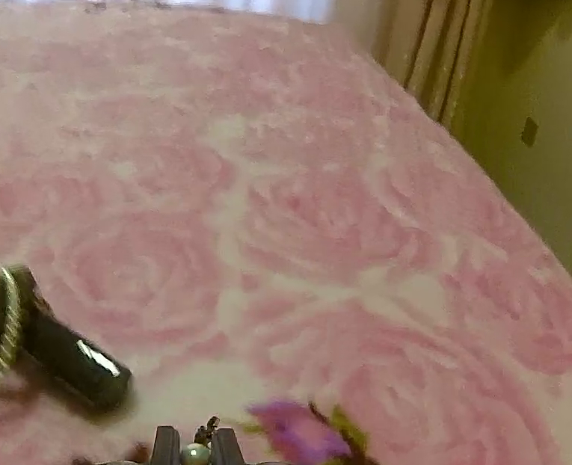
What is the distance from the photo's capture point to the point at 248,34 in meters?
0.986

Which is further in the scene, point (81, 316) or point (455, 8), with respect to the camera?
point (455, 8)

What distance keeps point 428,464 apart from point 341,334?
7.8cm

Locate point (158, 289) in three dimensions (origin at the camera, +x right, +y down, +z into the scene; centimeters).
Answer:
(-6.1, 2.7, 26.1)

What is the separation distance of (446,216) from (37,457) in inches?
12.40

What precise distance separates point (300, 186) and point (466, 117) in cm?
181.2

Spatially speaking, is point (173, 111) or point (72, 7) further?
point (72, 7)

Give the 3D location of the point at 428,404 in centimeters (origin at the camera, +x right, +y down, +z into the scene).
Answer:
(6.1, 7.0, 22.1)

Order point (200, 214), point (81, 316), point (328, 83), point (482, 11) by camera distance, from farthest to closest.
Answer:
point (482, 11)
point (328, 83)
point (200, 214)
point (81, 316)

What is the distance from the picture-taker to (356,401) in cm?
21.6

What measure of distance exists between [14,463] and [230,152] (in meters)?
0.320

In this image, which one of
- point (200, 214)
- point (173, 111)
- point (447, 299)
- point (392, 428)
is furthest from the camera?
point (173, 111)

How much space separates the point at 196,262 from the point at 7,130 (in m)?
0.264

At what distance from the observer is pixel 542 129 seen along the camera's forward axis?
1796 millimetres

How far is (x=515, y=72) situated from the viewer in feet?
6.389

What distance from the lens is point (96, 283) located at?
25.7cm

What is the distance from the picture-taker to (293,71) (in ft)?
2.498

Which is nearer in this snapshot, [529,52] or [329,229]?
[329,229]

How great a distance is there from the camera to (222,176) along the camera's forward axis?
39.4 cm

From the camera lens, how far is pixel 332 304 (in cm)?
27.2

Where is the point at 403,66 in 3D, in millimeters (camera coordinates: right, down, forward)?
(434, -600, 1933)

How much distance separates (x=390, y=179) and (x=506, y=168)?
1.716 metres

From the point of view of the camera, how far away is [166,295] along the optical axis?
25.8 cm
